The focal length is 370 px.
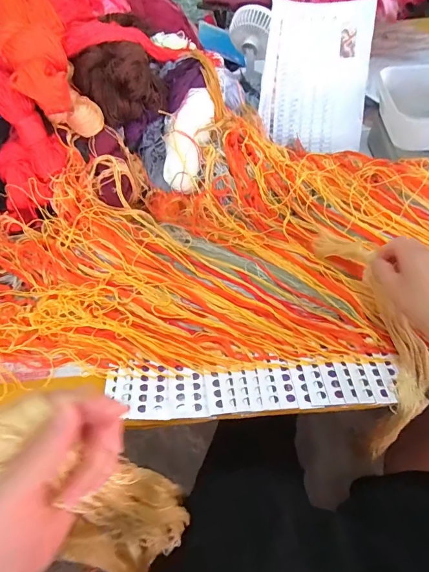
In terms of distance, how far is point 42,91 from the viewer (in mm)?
479

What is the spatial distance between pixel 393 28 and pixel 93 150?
0.98m

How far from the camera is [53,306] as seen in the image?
0.53 meters

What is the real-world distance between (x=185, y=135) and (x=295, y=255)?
0.25 m

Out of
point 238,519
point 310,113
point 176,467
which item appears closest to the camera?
point 238,519

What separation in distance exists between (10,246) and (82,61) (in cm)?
30.1

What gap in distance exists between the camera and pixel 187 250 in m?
0.57

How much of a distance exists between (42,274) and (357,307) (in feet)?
1.51

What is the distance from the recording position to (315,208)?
58.3 cm

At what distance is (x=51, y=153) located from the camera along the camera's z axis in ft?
1.77

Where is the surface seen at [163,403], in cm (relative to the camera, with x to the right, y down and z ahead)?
(-6.4, 14.6, 45.4)

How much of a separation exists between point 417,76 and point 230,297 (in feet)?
1.74

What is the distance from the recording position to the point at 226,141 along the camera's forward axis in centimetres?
57.7

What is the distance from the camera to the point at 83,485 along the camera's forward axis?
0.23 meters

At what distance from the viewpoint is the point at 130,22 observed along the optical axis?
629mm

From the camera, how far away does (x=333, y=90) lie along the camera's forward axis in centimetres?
66.2

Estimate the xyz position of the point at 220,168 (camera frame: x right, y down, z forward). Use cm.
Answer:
(1.0, -18.6, 57.6)

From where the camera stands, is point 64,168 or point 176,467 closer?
point 64,168

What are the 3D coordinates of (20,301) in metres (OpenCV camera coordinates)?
(-0.288, 0.023, 0.543)

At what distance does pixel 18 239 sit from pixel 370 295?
0.54m

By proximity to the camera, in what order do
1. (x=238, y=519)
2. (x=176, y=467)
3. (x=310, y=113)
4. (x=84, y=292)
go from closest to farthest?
(x=238, y=519) < (x=84, y=292) < (x=310, y=113) < (x=176, y=467)

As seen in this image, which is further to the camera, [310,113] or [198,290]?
[310,113]

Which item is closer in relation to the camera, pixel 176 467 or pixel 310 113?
pixel 310 113
